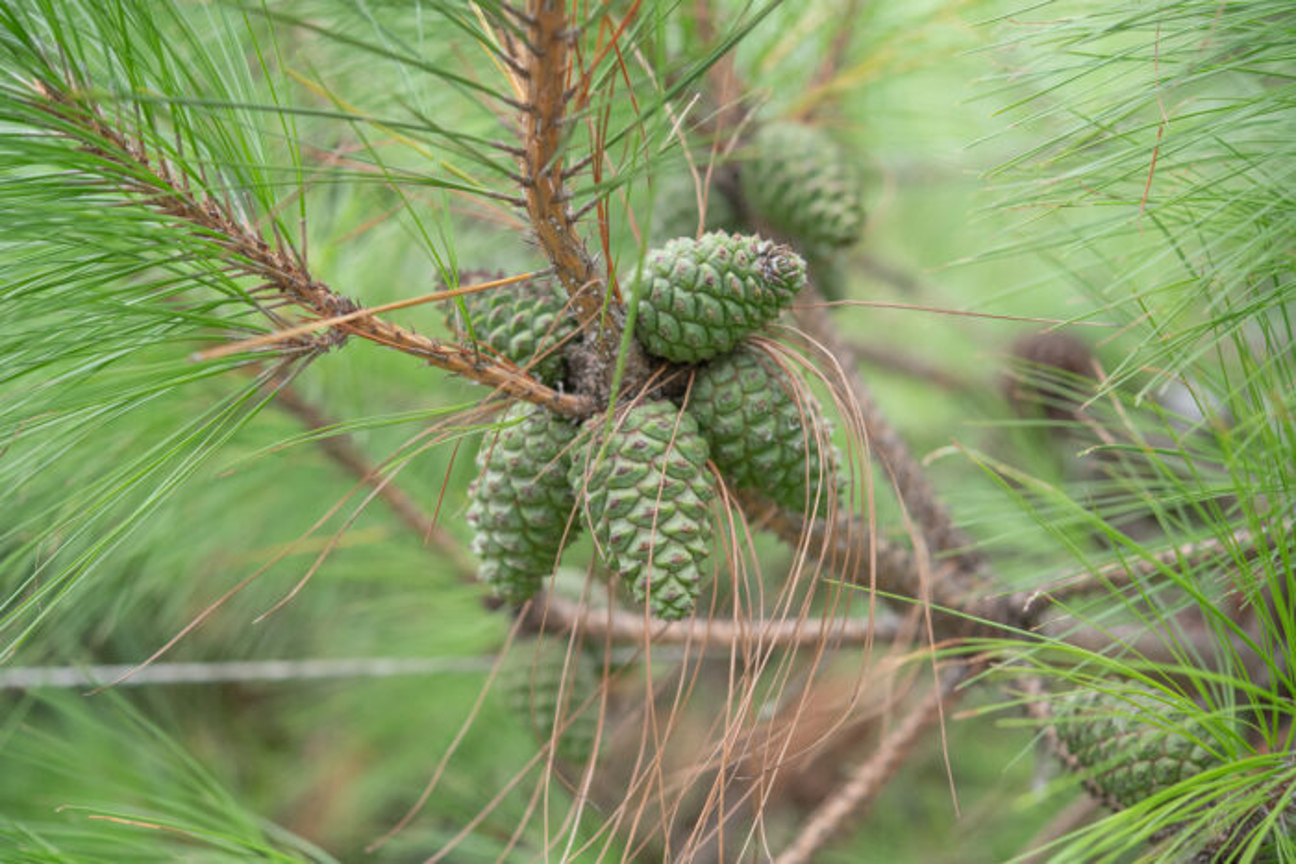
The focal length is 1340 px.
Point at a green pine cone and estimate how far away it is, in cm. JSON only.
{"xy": [648, 502], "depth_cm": 44.9}
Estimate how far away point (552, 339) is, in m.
0.491
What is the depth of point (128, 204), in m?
0.423
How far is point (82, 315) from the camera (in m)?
0.442
